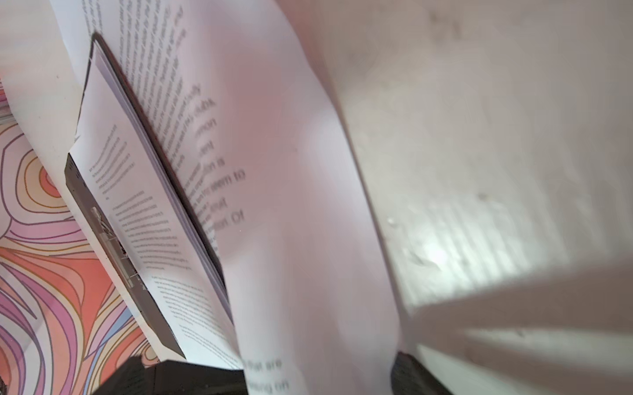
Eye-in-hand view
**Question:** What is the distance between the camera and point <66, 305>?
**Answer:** Somewhere near 64.4 cm.

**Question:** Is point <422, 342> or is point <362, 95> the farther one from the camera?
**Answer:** The more distant is point <422, 342>.

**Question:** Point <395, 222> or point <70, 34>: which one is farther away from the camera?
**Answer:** Point <70, 34> is the farther one.

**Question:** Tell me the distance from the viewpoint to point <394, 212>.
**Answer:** Point <394, 212> sits about 8.9 cm away.

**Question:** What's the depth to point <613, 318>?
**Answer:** Roughly 7.0 cm from the viewpoint.

